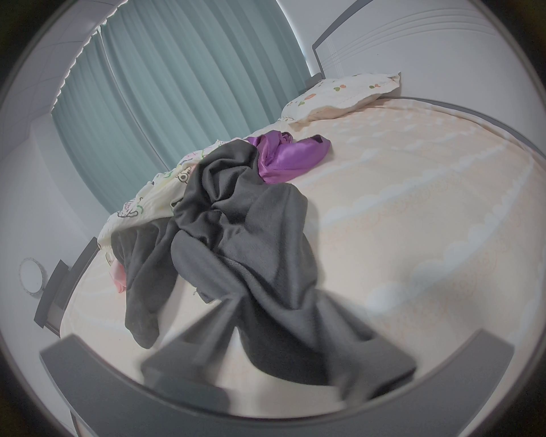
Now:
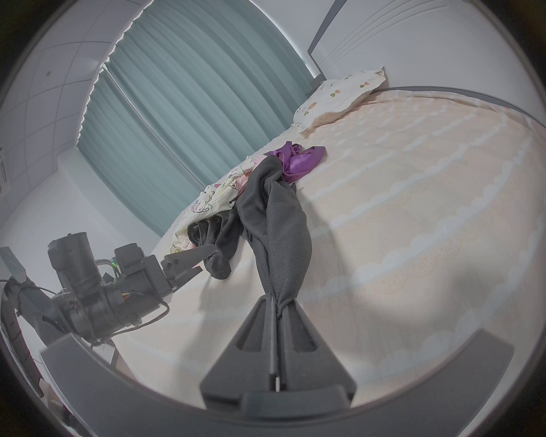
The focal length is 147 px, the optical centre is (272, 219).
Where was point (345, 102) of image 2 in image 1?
[350, 99]
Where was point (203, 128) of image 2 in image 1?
[180, 109]
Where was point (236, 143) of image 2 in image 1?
[214, 131]
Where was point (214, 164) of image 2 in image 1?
[187, 151]
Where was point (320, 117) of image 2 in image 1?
[318, 110]
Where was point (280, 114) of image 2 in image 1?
[268, 108]
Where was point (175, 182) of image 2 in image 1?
[141, 166]
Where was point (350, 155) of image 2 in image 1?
[373, 158]
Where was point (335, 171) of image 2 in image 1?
[356, 179]
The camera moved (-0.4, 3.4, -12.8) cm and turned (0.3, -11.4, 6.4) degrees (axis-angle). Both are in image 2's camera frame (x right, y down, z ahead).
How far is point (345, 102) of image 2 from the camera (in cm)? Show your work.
Same point in image 1: (350, 99)
Lens distortion: too large to triangulate
Depth by eye: about 43.9 cm
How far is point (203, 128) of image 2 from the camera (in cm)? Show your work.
Same point in image 1: (180, 109)
Lens distortion: too large to triangulate
Depth by eye: about 133.7 cm
